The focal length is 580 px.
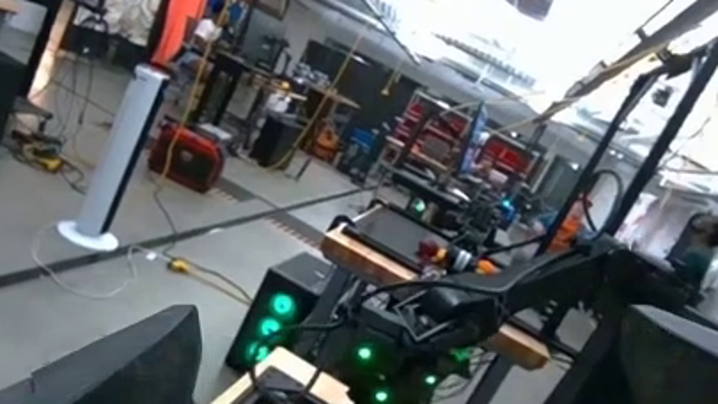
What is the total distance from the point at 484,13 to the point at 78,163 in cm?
344.2

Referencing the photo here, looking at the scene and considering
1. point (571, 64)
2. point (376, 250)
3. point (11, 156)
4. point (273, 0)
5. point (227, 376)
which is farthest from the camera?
point (273, 0)

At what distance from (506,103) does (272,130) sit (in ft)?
7.506

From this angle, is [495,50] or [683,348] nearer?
[683,348]

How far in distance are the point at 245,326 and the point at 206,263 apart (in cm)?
100.8

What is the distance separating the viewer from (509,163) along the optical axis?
5.048 meters

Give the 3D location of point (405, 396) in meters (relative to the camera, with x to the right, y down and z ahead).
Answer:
(0.049, 0.209, 0.606)

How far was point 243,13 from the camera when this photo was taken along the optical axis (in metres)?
5.436

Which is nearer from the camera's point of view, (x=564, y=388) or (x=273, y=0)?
(x=564, y=388)

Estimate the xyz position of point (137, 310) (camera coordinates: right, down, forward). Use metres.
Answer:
(-0.974, 0.480, 2.504)

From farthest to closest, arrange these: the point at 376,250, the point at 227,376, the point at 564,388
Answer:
the point at 227,376 → the point at 376,250 → the point at 564,388

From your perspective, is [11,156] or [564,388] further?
[11,156]

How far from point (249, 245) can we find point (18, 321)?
6.269 ft

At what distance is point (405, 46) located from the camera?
525.0 cm

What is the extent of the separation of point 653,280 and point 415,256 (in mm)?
1415

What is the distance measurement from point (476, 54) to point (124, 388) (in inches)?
209.00

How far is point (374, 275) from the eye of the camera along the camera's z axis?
177.2cm

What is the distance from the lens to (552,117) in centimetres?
498.6

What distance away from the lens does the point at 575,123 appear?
4.999 meters

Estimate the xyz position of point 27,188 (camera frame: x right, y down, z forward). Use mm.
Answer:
(-1794, -70, 3115)

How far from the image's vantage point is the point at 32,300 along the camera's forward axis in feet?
7.282

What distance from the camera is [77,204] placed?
3238mm

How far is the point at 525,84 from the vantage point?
199.57 inches
